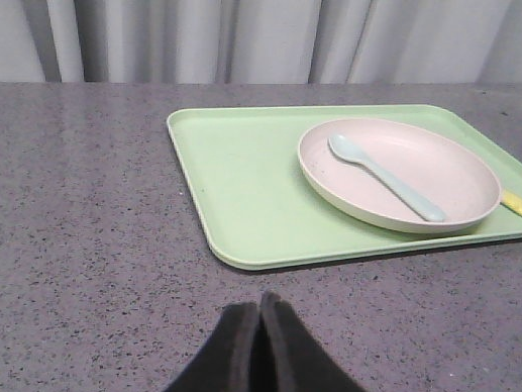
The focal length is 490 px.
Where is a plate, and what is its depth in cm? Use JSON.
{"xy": [445, 172], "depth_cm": 52.4}
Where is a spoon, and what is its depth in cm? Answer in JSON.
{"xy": [342, 147], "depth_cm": 52.7}
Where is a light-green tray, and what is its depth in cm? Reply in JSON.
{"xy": [264, 219], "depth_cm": 43.2}
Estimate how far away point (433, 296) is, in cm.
38.2
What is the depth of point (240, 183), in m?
0.47
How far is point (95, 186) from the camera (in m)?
0.44
